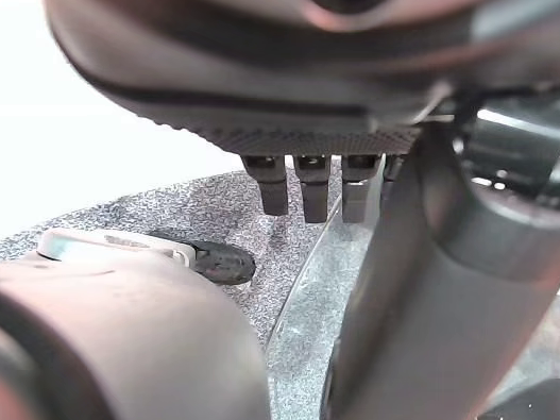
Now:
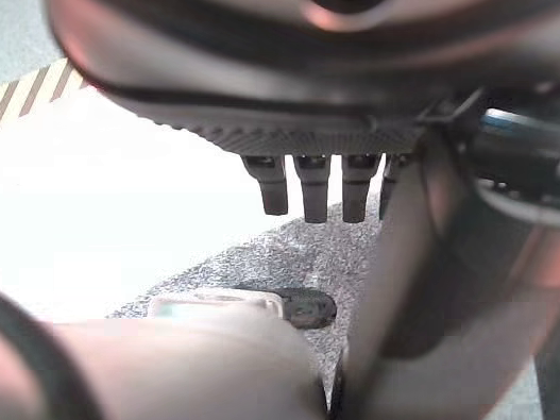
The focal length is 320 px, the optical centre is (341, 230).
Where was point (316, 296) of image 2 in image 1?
[236, 253]
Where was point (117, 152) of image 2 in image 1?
[25, 58]
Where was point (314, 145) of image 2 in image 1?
on the gripper
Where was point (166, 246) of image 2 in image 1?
[74, 176]
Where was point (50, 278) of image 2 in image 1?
out of view
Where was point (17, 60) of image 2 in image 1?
out of view
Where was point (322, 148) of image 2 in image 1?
on the gripper
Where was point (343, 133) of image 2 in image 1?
on the gripper
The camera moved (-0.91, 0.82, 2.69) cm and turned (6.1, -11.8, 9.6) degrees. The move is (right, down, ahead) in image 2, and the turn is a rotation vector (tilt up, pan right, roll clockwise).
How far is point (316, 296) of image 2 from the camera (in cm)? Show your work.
In image 1: (236, 253)
Lens distortion: small
Without the rotation = (236, 253) rotated by (-6.1, 11.8, -9.6) degrees = (312, 297)
Disparity in x = 312 - 316 = -4 px, too small to triangulate
Depth: about 57.5 cm
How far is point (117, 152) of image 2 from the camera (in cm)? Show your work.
In image 1: (25, 58)
Lens distortion: too large to triangulate
Depth: about 60.3 cm
